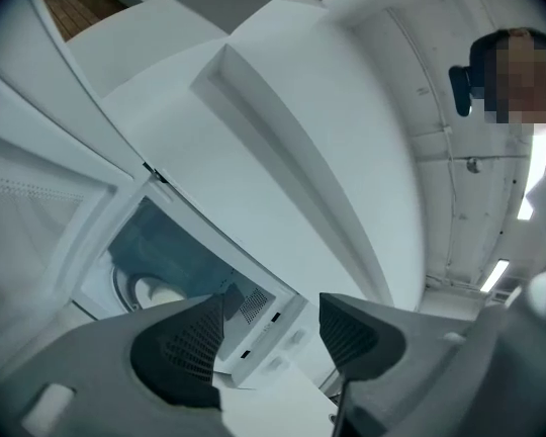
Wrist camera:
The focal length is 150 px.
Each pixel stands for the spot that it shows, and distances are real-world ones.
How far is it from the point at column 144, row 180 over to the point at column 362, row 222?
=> 883 mm
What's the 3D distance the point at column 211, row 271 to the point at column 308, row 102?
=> 739 mm
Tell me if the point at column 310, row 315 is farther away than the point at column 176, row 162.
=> no
